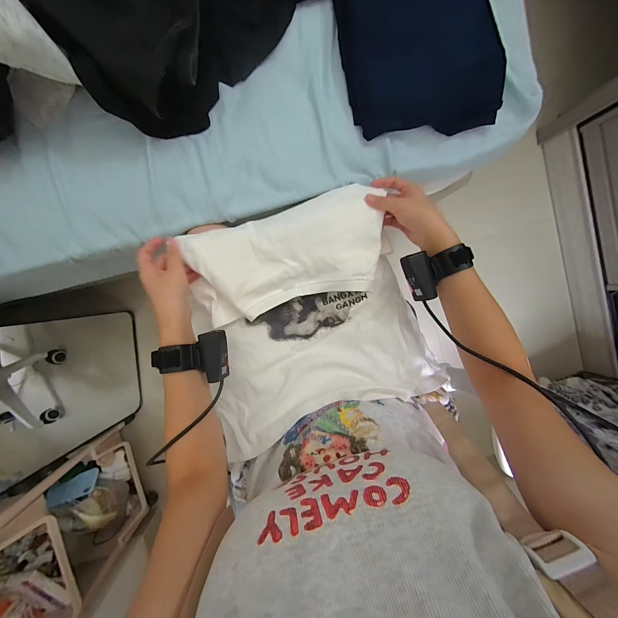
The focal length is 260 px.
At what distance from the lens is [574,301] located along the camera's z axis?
41.88 inches

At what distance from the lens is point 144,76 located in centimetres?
32.4

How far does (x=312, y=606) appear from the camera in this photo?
17.0 cm

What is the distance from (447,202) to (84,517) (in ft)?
6.19

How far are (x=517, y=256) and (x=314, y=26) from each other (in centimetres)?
127.6

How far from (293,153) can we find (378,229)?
193 millimetres

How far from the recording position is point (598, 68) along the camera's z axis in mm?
963

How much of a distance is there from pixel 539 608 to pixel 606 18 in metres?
1.64

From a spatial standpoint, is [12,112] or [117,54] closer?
[117,54]

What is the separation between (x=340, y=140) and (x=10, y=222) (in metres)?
0.54

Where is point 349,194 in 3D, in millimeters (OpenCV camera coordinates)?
(67, -188, 433)

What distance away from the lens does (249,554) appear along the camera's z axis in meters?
0.20

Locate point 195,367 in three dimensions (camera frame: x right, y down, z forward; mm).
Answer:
(-157, 81, 366)

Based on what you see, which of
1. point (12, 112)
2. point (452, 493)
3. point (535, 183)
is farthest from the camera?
point (535, 183)

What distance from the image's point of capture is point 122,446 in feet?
2.81

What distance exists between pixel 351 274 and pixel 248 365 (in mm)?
226

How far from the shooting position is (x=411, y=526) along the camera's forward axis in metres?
0.20

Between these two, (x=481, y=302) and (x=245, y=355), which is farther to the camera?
(x=245, y=355)

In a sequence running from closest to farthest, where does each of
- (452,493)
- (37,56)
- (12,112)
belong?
(452,493), (37,56), (12,112)

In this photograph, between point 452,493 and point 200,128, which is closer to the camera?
point 452,493

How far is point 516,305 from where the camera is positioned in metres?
1.30

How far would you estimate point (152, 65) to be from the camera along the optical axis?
12.53 inches

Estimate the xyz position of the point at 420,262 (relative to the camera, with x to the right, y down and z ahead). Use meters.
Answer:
(0.157, -0.065, 0.372)
